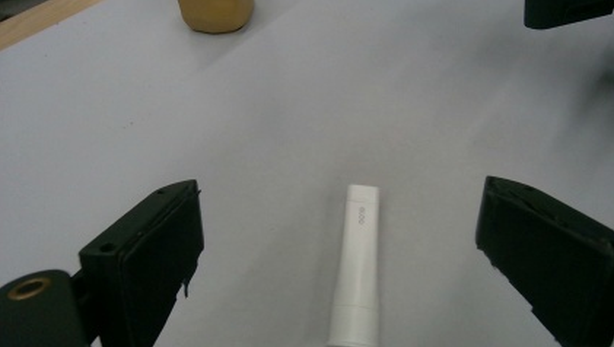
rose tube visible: Nope.
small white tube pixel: (358, 273)
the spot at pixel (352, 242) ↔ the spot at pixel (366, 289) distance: 2.6 cm.
